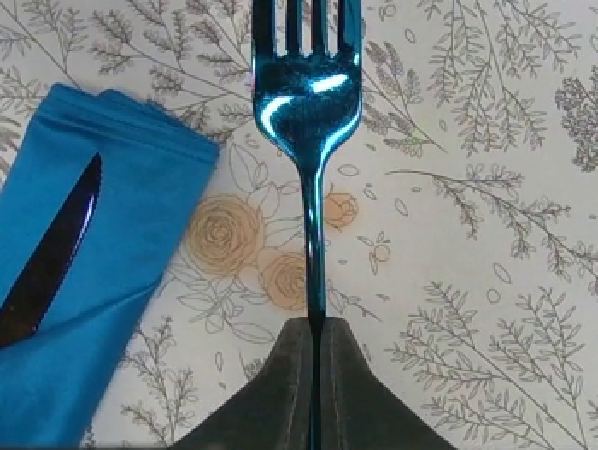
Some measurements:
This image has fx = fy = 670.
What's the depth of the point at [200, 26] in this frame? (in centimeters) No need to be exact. 34 centimeters
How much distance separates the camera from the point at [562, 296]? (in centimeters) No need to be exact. 30 centimeters
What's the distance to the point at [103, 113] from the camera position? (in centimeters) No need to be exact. 32 centimeters
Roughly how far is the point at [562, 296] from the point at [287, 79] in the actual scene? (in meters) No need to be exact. 0.21 meters
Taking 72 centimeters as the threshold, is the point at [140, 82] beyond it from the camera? no
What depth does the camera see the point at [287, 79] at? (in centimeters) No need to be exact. 14 centimeters
